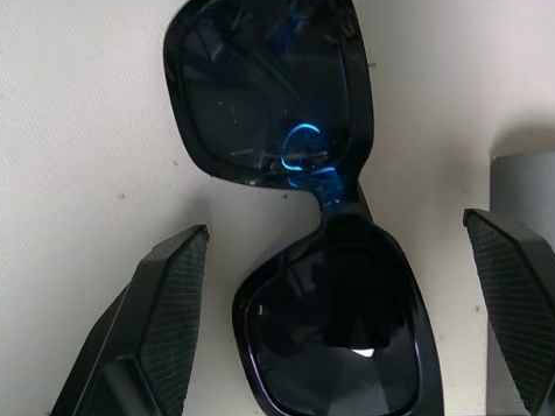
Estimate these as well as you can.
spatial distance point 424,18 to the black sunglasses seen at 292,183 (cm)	7.1
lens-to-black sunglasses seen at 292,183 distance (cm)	13.4
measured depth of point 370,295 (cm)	12.4
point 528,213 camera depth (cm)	14.3
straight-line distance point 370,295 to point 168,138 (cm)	7.1
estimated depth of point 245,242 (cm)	13.4
